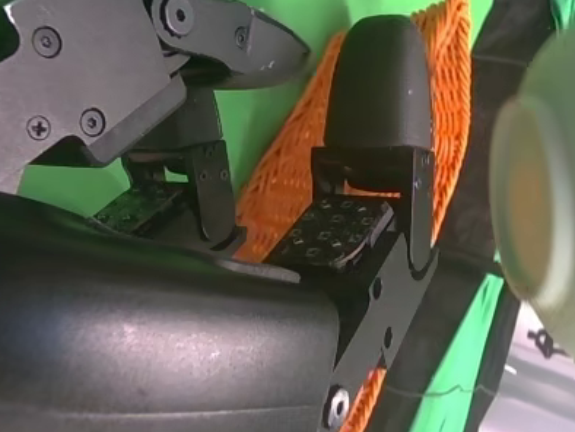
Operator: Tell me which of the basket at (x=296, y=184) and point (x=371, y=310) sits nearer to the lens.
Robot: point (x=371, y=310)
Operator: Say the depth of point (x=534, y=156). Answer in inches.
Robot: 8.5
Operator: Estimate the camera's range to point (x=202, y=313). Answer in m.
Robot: 0.065
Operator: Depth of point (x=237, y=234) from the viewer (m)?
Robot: 0.157
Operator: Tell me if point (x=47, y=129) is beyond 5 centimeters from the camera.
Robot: yep
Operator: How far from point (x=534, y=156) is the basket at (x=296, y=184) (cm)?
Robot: 14.5
